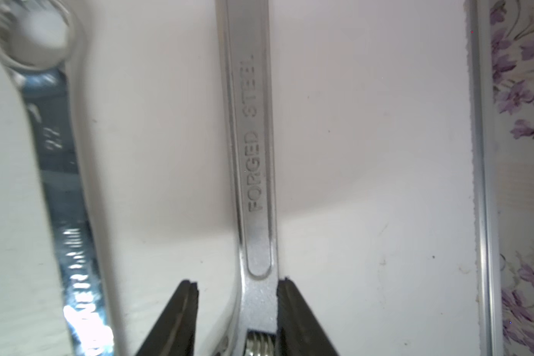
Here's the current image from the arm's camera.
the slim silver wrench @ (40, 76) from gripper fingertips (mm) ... 112
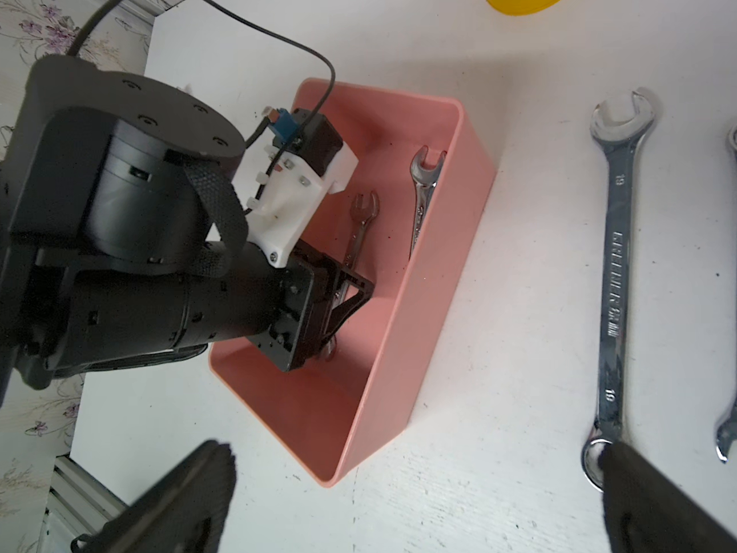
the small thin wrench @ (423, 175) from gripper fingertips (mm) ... 254
